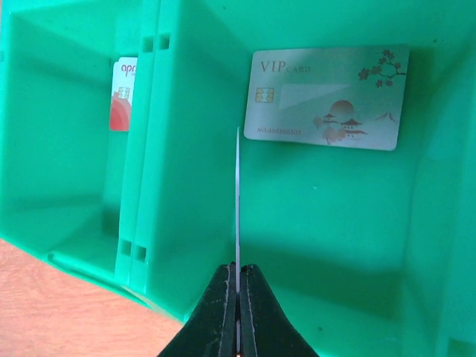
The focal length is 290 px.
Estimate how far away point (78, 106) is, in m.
0.211
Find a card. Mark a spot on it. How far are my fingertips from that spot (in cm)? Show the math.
Where the fingertips would meet: at (237, 280), depth ≈ 9.5 cm
Card: at (335, 97), depth ≈ 16.1 cm
Ahead = object depth - fingertip depth = 16.1 - 9.5 = 6.6 cm
Right of the fingertips ≈ 5.4 cm
Down from the fingertips ≈ -7.8 cm
Straight-line distance = √(ahead² + right² + down²) = √(6.6² + 5.4² + (-7.8)²) = 11.6 cm
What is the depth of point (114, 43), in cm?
20.4
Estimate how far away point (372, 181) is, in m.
0.157
